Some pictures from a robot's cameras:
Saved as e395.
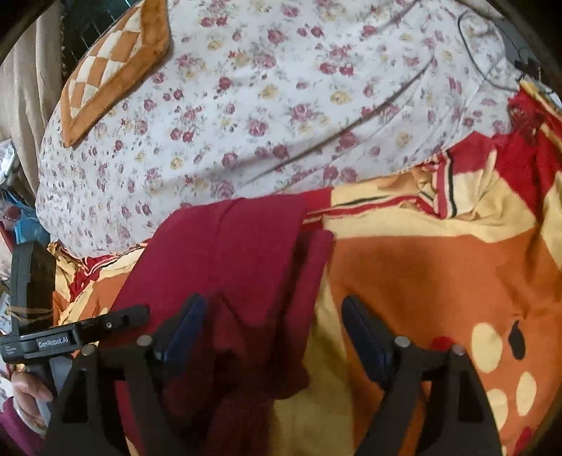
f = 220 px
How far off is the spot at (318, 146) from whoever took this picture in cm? 25.5
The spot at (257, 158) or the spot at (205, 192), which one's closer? spot at (257, 158)
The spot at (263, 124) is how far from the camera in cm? 26.2
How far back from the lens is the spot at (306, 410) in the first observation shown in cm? 10.5
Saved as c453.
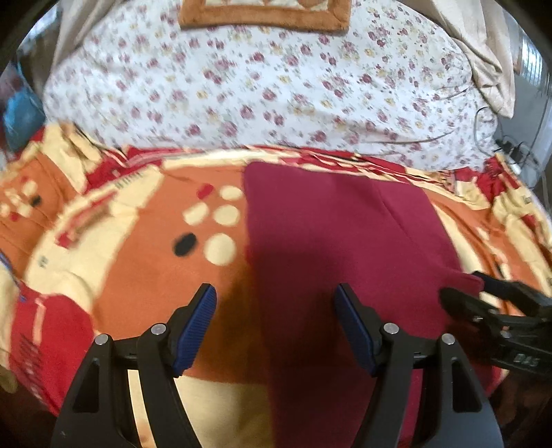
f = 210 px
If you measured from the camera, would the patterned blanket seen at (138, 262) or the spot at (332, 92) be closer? patterned blanket seen at (138, 262)
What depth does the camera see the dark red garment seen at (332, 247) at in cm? 15.0
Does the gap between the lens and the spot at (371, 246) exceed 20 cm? nope
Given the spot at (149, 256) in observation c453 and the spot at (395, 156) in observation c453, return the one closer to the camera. spot at (149, 256) in observation c453
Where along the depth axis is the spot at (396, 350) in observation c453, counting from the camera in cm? 6.1
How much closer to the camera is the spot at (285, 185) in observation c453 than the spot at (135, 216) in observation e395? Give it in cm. 16.9
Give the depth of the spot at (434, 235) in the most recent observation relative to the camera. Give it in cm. 16.3
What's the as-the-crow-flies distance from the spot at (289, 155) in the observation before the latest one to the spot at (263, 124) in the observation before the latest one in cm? 5.9
